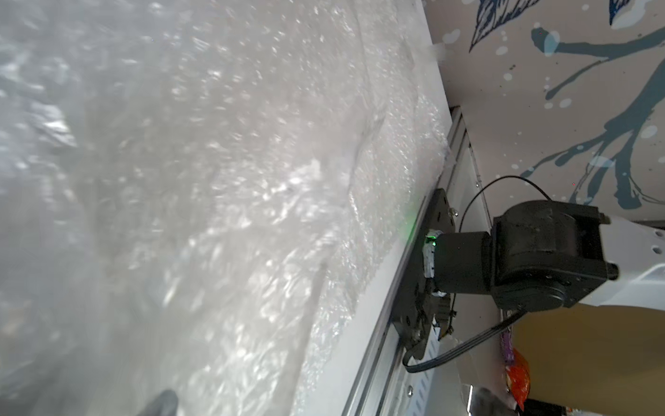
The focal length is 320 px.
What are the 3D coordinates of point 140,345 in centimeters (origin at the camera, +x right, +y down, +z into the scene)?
(-7.4, 5.0, 11.8)

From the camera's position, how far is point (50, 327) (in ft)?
0.320

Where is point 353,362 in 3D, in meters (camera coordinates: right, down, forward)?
(0.016, 0.111, 0.239)

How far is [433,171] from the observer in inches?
16.24

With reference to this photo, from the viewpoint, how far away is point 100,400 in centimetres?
10.6

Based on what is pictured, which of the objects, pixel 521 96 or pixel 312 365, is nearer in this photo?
pixel 312 365

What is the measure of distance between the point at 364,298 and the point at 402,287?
0.062 metres

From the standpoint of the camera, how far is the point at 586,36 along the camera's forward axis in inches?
17.08

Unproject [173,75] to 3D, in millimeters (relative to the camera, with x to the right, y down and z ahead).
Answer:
(-69, -54, 139)

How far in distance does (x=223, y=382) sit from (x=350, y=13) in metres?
0.268

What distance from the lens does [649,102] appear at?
44.5 centimetres

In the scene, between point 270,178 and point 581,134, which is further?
point 581,134

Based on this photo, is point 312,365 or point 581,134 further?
point 581,134

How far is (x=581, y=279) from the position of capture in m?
0.257

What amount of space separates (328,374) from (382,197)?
0.483ft

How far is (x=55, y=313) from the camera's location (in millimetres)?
99

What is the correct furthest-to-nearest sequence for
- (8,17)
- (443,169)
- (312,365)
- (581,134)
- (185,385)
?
1. (581,134)
2. (443,169)
3. (312,365)
4. (185,385)
5. (8,17)

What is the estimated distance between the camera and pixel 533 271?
0.271 m

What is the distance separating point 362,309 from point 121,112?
204mm

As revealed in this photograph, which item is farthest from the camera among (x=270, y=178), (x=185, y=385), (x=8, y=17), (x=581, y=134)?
(x=581, y=134)

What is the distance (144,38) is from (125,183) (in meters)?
0.057

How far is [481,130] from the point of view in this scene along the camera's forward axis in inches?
22.69

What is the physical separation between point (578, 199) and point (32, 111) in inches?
27.79
